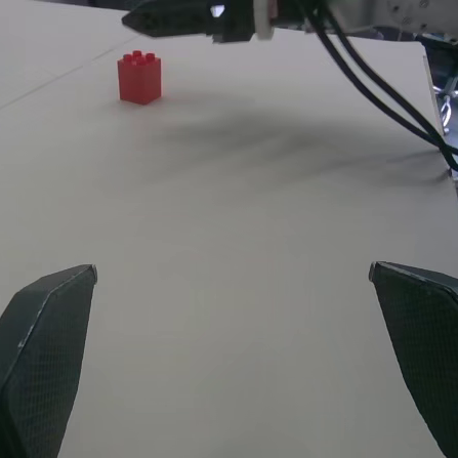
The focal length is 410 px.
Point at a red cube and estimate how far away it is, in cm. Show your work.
Pixel: (140, 71)
Edges: (139, 50), (139, 102)
Span in the image = 102 − 50 = 52 px
Real span ≈ 4.8 cm
Distance from the camera = focal length × real span ÷ span in the image = 410 × 4.8 ÷ 52 = 37.8 cm
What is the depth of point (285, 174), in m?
0.304
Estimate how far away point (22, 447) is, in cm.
6.1
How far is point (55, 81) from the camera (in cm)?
43.9
